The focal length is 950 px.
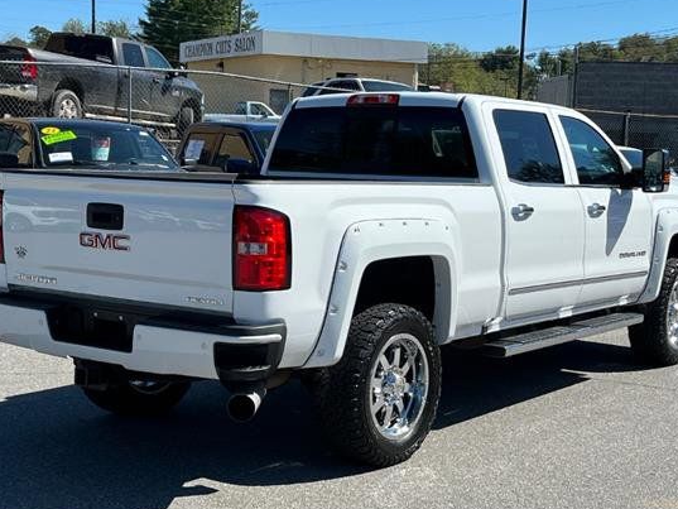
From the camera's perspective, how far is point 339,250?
4641 millimetres

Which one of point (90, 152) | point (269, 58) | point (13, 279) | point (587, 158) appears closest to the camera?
point (13, 279)

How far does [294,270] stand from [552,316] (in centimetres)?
260

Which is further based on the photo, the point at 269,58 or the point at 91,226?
the point at 269,58

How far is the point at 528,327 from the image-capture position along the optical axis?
21.0 feet

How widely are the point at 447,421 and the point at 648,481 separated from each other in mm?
1477

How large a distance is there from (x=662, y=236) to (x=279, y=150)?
10.3ft

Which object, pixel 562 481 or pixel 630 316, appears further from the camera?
pixel 630 316

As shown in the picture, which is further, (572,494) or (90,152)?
(90,152)

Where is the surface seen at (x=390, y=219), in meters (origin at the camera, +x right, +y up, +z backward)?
(0.27, 0.18, -4.92)

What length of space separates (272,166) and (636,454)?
3108mm

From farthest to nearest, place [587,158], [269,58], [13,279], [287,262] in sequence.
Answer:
[269,58] > [587,158] > [13,279] > [287,262]

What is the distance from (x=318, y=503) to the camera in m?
4.67

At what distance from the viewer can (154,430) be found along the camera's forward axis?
593 centimetres

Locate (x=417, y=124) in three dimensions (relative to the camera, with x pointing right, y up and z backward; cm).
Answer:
(51, 85, -617)

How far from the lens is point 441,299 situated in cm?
541

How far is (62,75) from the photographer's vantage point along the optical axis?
642 inches

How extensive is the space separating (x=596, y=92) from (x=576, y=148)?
2797 cm

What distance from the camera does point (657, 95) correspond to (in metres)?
33.1

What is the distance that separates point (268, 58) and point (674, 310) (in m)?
37.0

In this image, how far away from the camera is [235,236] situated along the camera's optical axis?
170 inches

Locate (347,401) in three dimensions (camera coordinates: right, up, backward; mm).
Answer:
(45, -751, -4852)

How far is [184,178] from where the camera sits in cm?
459
